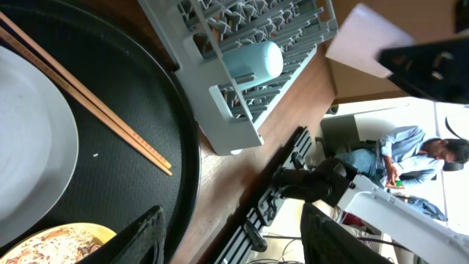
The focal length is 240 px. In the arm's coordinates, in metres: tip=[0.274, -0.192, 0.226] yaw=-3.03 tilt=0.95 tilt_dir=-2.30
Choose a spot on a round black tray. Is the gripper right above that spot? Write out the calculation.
Round black tray: at (119, 185)
Spot straight below the gripper: (76, 178)
Error right in the image ~ 0.049 m
Error up in the image ~ -0.011 m
Image right, in the arm's axes = (cos(yaw), sin(yaw)) = (cos(-3.03), sin(-3.03)) = (-0.994, -0.111)
Image up, in the arm's axes = (-sin(yaw), cos(yaw)) = (0.111, -0.994)
Move = error right * image right + error up * image up = 0.049 * (-0.994, -0.111) + (-0.011) * (0.111, -0.994) = (-0.050, 0.005) m
Goal = tip + move = (0.274, -0.192) + (-0.050, 0.005) = (0.224, -0.187) m
Length of the move = sqrt((-0.050)**2 + 0.005**2) = 0.050 m
Lined up (within 0.02 m)? 0.050 >= 0.02, so no
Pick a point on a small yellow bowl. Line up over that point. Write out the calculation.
Small yellow bowl: at (103, 234)
Spot straight below the gripper: (76, 178)
Error right in the image ~ 0.027 m
Error up in the image ~ -0.059 m
Image right, in the arm's axes = (cos(yaw), sin(yaw)) = (cos(-3.03), sin(-3.03)) = (-0.994, -0.111)
Image up, in the arm's axes = (-sin(yaw), cos(yaw)) = (0.111, -0.994)
Move = error right * image right + error up * image up = 0.027 * (-0.994, -0.111) + (-0.059) * (0.111, -0.994) = (-0.033, 0.056) m
Goal = tip + move = (0.274, -0.192) + (-0.033, 0.056) = (0.241, -0.136) m
Length of the move = sqrt((-0.033)**2 + 0.056**2) = 0.065 m
Already lined up (within 0.02 m)? 0.065 >= 0.02, so no
